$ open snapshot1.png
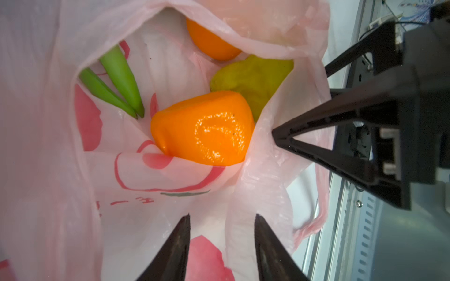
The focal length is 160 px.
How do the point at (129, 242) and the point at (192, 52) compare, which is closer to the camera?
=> point at (129, 242)
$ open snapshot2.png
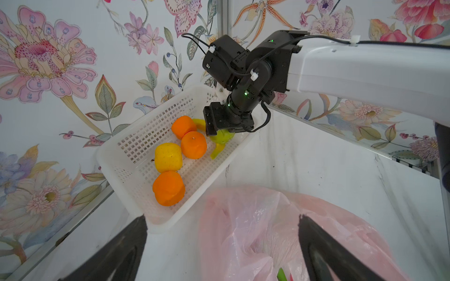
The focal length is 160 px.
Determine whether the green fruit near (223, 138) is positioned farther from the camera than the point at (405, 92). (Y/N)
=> Y
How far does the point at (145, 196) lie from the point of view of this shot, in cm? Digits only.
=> 39.7
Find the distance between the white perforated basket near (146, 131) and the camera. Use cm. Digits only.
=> 44.0
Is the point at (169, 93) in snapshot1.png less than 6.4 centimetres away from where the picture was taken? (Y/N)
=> N
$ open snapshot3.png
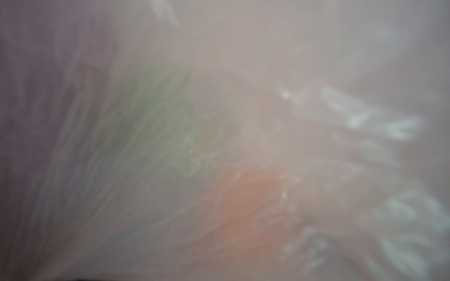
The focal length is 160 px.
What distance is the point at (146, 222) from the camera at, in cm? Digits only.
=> 7.5
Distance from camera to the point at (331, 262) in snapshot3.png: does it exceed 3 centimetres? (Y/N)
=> Y
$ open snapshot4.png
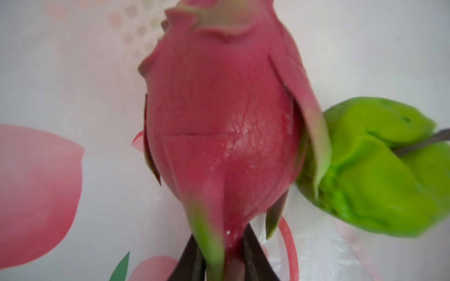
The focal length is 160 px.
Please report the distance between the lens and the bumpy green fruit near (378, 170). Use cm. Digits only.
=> 6.8
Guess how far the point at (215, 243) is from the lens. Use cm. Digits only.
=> 6.1
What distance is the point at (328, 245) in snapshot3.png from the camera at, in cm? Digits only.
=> 7.0
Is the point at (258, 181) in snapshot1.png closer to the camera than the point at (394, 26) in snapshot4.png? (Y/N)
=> Y
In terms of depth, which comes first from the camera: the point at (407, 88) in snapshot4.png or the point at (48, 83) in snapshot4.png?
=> point at (407, 88) in snapshot4.png
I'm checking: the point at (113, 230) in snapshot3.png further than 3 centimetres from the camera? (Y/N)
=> Y
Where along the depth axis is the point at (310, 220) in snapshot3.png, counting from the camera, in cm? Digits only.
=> 11.2
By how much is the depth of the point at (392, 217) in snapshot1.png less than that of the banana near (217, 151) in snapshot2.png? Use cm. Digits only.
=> 18.2
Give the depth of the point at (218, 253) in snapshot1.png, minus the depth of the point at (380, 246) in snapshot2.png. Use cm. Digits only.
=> -8.6
